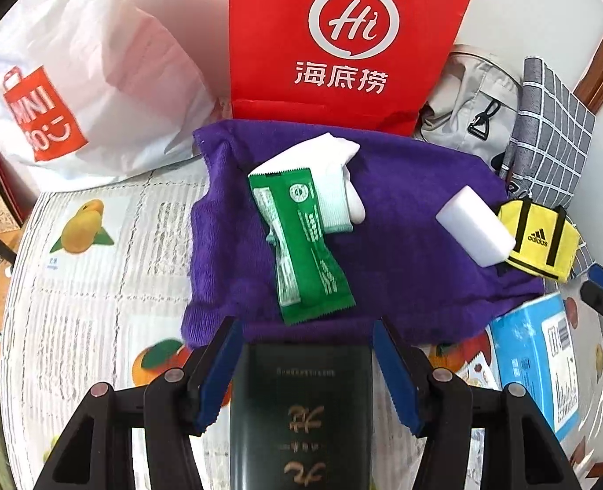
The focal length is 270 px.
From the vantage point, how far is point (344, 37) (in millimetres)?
197

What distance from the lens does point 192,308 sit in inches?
6.02

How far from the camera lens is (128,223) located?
0.224 m

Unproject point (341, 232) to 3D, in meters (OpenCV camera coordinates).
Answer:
(0.037, -0.011, 0.245)

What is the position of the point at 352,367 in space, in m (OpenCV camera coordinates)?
(0.028, 0.067, 0.135)

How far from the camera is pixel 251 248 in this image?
217mm

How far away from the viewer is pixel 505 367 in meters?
0.191

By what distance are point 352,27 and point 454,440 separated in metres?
0.287

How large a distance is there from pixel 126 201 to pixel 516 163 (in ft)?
1.504

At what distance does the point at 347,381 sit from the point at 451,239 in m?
0.204

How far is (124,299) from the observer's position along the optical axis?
192 millimetres

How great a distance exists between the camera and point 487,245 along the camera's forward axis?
22.3 centimetres

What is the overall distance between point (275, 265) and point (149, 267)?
0.366 feet

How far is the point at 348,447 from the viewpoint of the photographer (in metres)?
0.112

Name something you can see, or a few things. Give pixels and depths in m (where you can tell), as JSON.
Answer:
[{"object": "bench", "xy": [93, 291], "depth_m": 0.188}, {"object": "white plastic bag", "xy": [84, 80]}, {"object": "red paper bag", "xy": [343, 36], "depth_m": 0.195}, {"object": "white sock", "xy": [334, 181], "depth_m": 0.225}, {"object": "small yellow bag", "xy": [541, 243]}, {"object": "white sponge block", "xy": [475, 234], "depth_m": 0.229}]

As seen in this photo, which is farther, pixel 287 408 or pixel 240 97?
pixel 240 97

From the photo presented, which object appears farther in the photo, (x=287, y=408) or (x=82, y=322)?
(x=82, y=322)

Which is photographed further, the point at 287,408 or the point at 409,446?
the point at 409,446
